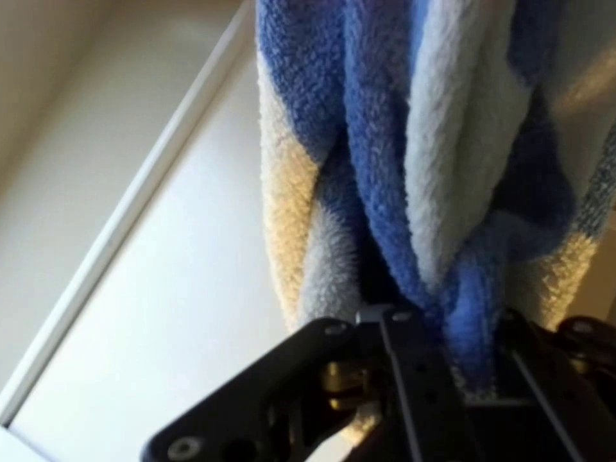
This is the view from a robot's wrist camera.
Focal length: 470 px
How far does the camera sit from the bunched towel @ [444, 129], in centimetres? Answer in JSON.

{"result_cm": 9.6}

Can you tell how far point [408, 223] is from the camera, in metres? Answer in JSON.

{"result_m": 0.108}

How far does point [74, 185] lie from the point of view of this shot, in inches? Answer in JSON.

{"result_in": 61.6}

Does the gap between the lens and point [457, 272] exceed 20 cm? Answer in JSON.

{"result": false}

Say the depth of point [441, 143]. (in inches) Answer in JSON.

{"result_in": 3.8}

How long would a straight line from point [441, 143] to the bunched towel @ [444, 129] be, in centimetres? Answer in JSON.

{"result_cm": 0.3}

